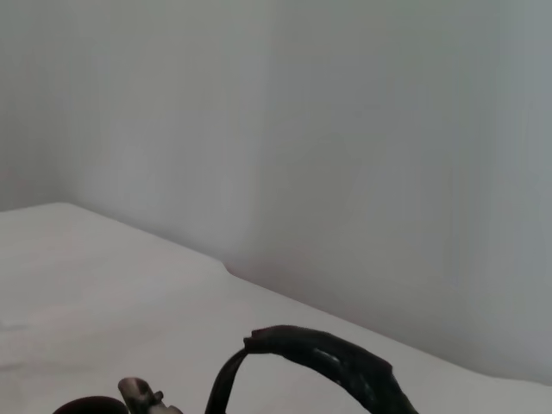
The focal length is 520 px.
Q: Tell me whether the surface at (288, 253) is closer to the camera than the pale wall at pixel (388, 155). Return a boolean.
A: False
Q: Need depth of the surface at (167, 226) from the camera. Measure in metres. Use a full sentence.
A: From where the picture was taken, the surface at (167, 226) is about 0.776m away.
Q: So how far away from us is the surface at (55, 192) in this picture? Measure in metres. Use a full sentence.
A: The distance from the camera to the surface at (55, 192) is 0.980m.
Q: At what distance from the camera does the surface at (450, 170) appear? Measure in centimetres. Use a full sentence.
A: In this image, the depth of the surface at (450, 170) is roughly 48.4cm.
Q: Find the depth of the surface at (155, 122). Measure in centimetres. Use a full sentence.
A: The distance between the lens and the surface at (155, 122) is 74.9cm.
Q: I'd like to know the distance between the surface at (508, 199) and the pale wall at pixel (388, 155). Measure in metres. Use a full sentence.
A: The estimated distance from the pale wall at pixel (388, 155) to the surface at (508, 199) is 0.120m.
